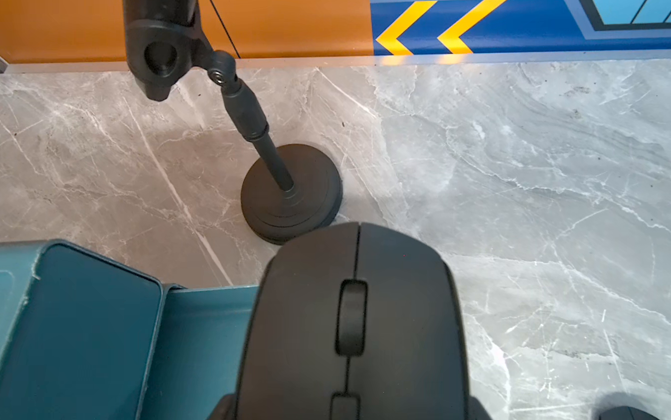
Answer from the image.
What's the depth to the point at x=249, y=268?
36.9 cm

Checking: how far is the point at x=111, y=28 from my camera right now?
52.0 cm

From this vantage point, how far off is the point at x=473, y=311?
30.7 cm

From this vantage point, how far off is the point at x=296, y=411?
7.3 cm

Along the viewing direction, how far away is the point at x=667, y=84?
36.6 cm

